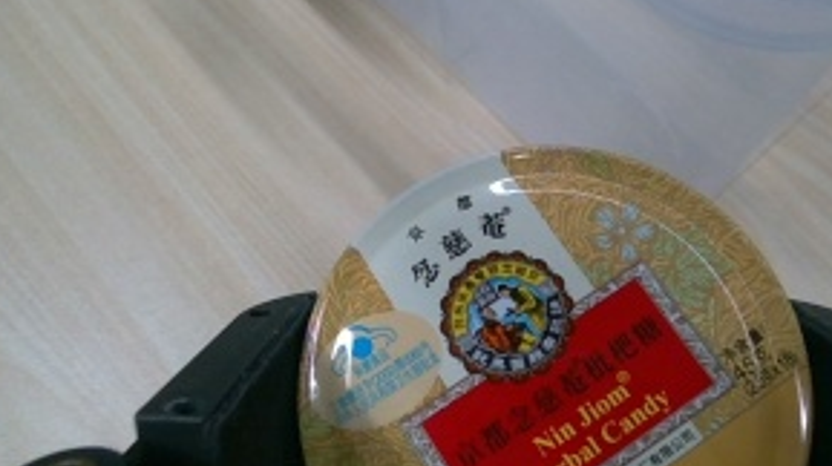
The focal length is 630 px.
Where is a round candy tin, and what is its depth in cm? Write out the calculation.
Position in the image: (554, 407)
Opposite edges: (303, 388), (807, 388)
Apparent size = 807 − 303 = 504 px
Real size ≈ 5.8 cm
Depth = focal length × real size ÷ apparent size = 630 × 5.8 ÷ 504 = 7.2 cm
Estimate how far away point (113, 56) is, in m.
0.21
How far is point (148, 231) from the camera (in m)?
0.19
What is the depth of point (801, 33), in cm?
21.9
